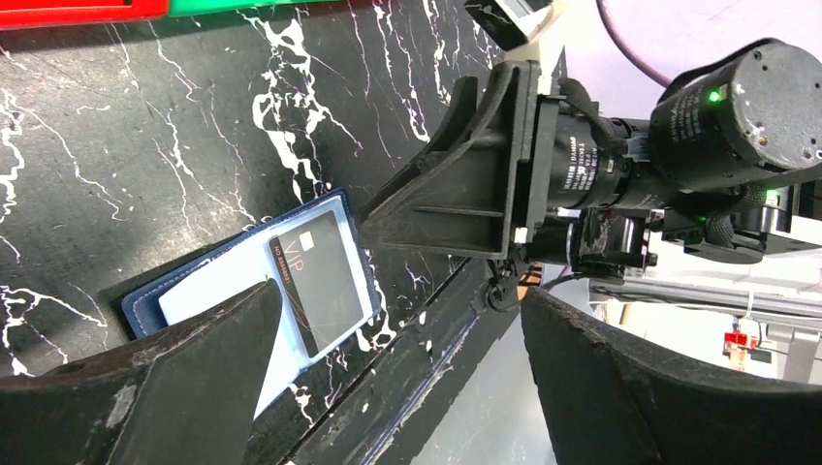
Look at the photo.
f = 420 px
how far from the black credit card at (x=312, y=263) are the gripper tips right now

Distance is 5.3 inches.

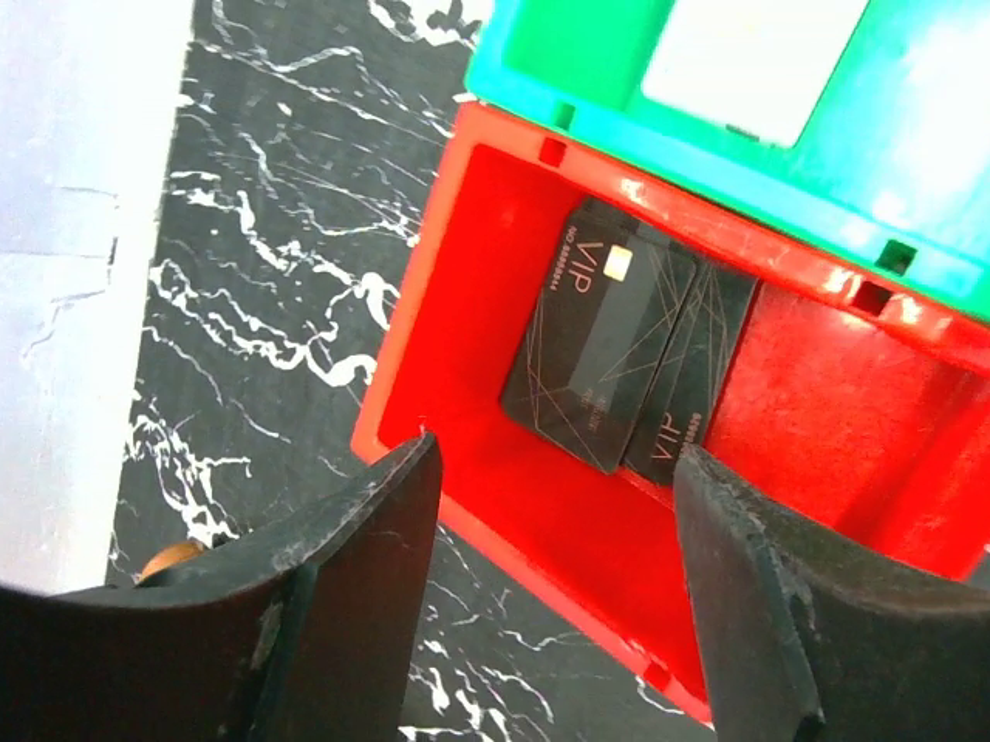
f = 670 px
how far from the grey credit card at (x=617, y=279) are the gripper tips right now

Distance is 4.3 inches.

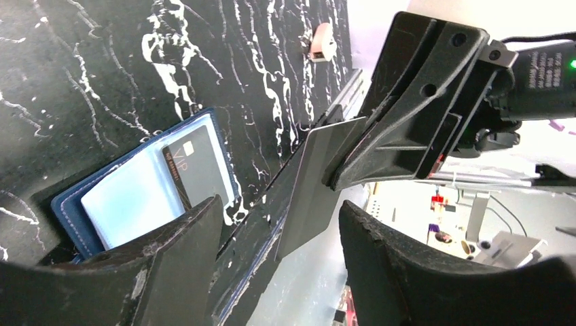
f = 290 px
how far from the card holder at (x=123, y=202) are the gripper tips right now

Distance is 4.5 inches.

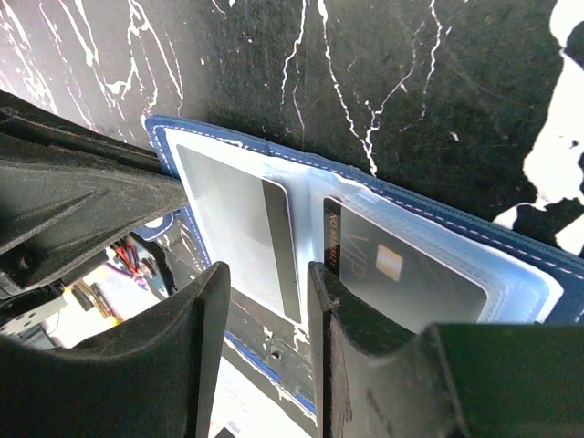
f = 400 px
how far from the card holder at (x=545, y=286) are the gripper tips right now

Distance is 3.5 inches.

